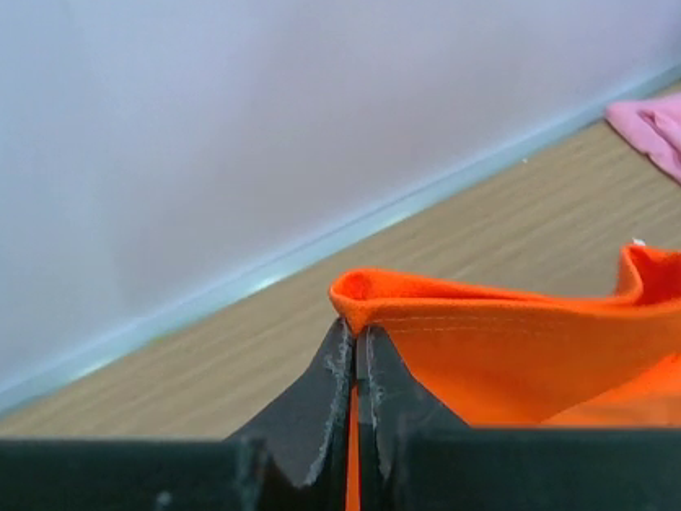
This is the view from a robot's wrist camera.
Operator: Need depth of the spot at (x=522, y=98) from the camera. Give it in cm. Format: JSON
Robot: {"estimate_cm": 81}
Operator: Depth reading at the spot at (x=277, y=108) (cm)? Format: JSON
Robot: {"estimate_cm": 63}
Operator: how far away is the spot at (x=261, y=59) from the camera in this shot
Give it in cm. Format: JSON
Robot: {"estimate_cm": 58}
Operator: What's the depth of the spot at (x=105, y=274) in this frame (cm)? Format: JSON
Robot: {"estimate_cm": 69}
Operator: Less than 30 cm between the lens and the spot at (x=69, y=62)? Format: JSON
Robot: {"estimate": false}
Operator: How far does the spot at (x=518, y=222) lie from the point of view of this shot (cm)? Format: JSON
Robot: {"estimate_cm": 79}
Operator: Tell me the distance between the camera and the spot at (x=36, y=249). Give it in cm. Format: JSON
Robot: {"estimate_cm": 62}
